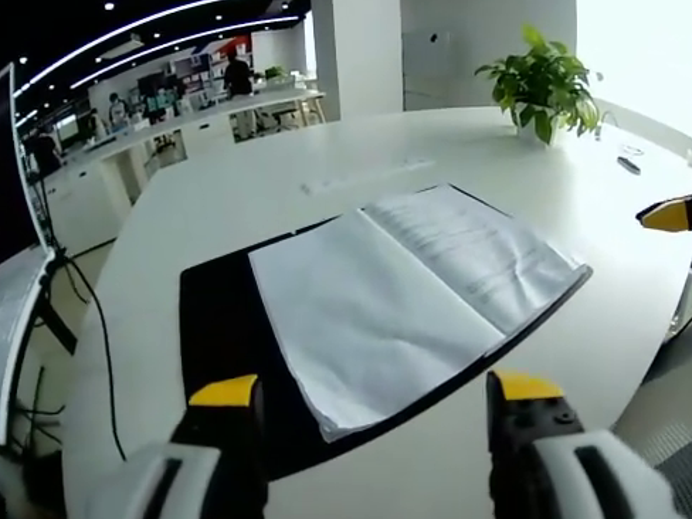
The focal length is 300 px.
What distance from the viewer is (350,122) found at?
1.047m

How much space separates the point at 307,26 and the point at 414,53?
3.861 metres

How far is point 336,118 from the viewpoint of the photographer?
2769 mm

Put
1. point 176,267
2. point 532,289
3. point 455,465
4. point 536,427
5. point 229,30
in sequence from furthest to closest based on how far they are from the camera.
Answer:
point 229,30 → point 176,267 → point 532,289 → point 455,465 → point 536,427

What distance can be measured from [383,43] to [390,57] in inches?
6.89

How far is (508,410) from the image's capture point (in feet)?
0.243

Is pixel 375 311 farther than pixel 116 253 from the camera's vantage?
No

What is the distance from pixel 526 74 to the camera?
62.4 cm

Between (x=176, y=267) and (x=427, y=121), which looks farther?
(x=427, y=121)

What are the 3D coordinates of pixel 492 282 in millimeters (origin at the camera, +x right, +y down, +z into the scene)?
(162, 28, 303)

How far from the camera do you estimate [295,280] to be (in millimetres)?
362

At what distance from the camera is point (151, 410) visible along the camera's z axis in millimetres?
227

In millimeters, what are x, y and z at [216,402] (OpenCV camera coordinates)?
(-46, 49, 88)

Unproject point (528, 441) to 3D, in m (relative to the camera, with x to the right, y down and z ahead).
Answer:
(0.047, 0.050, 0.058)

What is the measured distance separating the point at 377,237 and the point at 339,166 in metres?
0.325

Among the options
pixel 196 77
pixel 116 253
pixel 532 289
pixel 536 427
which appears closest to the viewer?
pixel 536 427

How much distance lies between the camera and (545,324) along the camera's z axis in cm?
25.9

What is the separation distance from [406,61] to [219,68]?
10.267 feet

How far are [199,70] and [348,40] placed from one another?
9.865ft

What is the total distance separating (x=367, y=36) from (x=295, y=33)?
425.8 centimetres

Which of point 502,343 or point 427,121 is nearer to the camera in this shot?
point 502,343

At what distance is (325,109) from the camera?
2928mm

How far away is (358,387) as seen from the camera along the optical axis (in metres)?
0.239
